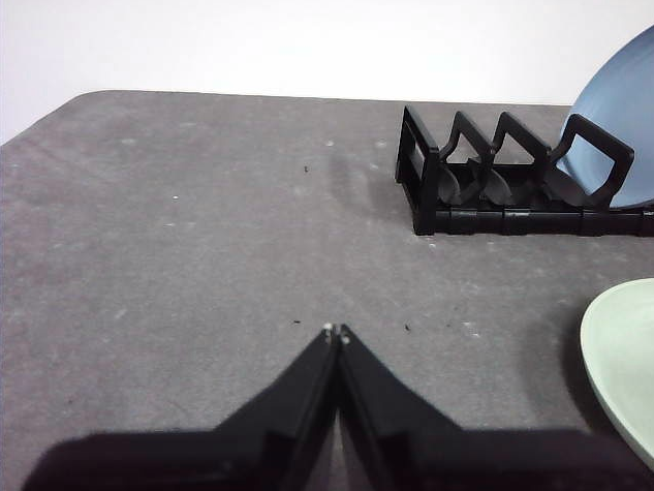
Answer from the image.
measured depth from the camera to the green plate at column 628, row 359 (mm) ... 279
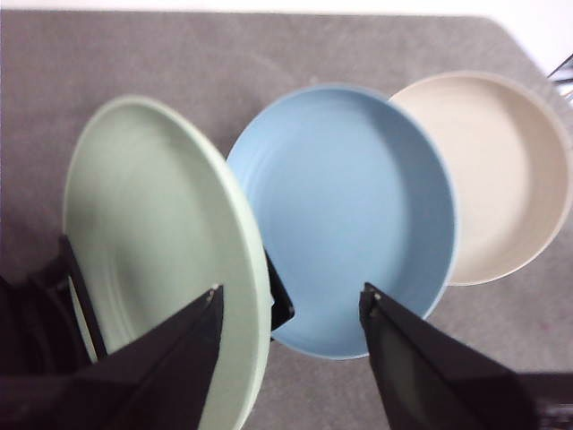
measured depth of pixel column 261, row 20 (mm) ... 568
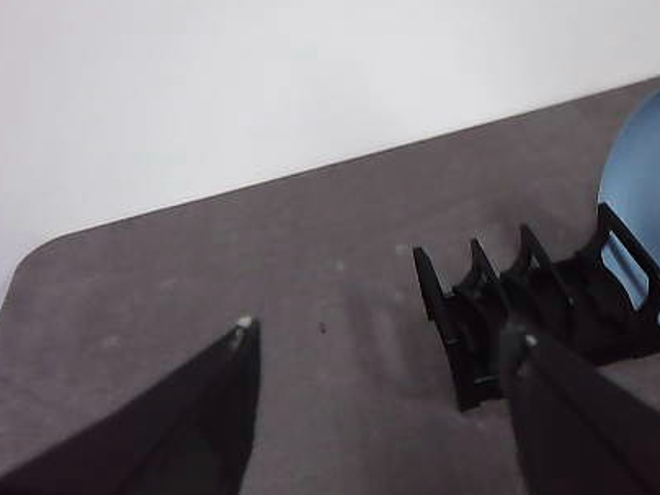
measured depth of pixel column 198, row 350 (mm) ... 719
